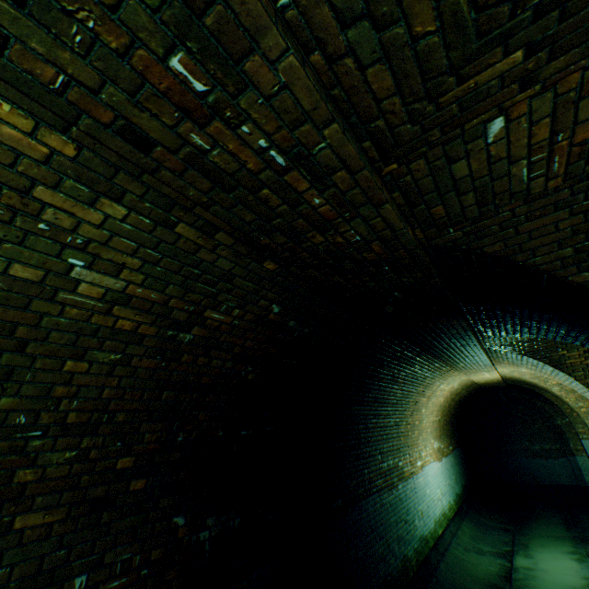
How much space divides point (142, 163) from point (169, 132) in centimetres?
22

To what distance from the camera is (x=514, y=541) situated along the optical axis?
9.12m

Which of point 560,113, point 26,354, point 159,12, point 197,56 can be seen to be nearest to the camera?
point 159,12

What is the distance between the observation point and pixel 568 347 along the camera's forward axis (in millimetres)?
5734

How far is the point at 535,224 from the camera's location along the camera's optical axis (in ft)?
6.84

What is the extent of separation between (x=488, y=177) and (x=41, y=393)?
3063mm

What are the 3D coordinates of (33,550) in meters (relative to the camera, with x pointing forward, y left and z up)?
(1.92, 1.70, -1.67)

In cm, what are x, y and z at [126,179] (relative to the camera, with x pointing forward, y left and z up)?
(147, 84, 58)

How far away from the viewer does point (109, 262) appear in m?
1.77

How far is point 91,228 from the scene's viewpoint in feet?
5.23

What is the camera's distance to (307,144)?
129 cm

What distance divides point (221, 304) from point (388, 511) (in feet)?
21.0

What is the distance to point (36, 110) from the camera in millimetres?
1155

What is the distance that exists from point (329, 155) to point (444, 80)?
19.6 inches

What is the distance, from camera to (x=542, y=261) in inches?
90.2

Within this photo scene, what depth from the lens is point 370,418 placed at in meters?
6.13

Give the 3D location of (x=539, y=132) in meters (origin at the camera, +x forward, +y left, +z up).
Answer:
(1.48, -1.23, 0.81)

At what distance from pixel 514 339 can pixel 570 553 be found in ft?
24.6

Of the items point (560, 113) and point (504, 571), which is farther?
point (504, 571)

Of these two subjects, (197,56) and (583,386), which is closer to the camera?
(197,56)

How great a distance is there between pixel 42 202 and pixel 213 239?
2.82 feet

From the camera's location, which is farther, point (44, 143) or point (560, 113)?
point (560, 113)

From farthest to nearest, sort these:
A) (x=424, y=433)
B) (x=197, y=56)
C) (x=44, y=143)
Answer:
(x=424, y=433), (x=44, y=143), (x=197, y=56)
